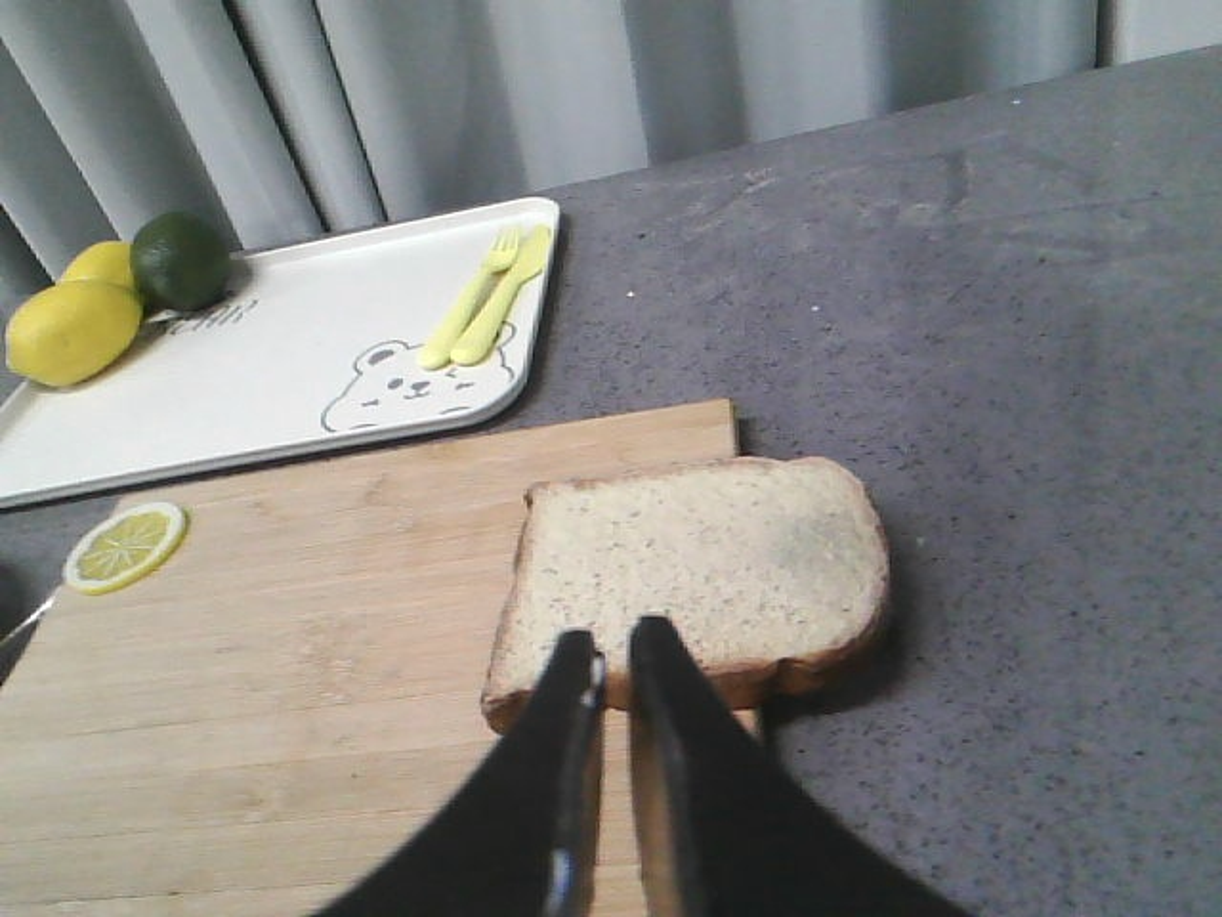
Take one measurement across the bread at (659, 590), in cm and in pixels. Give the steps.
Real size ≈ 13.3 cm
Edge pixels: (505, 605), (887, 569)
Apparent size = √((887 − 505)² + (605 − 569)²) = 384 px
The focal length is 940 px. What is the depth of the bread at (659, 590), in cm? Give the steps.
Depth = focal length × real size / apparent size = 940 × 13.3 / 384 = 32.6 cm
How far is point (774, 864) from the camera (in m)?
0.065
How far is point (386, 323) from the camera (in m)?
0.606
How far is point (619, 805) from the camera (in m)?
0.105
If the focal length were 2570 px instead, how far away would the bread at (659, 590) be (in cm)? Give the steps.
Depth = focal length × real size / apparent size = 2570 × 13.3 / 384 = 89.0 cm
